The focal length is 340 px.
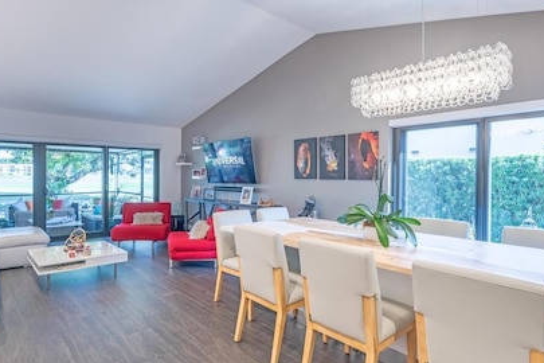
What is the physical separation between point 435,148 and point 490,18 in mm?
1404

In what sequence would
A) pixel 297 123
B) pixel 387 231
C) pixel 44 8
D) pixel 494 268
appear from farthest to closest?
pixel 297 123
pixel 44 8
pixel 387 231
pixel 494 268

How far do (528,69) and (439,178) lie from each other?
1.34m

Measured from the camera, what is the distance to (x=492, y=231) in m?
3.84

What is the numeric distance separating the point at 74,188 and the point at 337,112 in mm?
5186

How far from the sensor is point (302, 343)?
9.00 ft

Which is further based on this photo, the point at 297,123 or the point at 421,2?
the point at 297,123

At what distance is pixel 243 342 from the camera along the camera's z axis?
8.90ft

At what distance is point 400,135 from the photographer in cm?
437

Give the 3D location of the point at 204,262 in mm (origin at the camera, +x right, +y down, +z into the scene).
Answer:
(-1039, 1221, 5038)

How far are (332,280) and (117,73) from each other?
176 inches

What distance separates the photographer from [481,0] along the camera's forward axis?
3.29 m

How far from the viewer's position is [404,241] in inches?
106

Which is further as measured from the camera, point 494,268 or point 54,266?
point 54,266

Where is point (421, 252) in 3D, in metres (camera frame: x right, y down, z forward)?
(0.96, 0.46, 2.35)

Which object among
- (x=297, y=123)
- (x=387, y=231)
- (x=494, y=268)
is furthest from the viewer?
(x=297, y=123)

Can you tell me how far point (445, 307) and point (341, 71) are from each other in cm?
383

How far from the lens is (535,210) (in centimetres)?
360

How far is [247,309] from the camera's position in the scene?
121 inches

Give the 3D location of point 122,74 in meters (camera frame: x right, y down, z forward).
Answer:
(-2.28, -1.62, 4.92)

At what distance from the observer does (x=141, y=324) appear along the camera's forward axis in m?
2.91

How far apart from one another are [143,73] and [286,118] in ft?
7.73

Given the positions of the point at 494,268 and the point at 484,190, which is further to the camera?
the point at 484,190
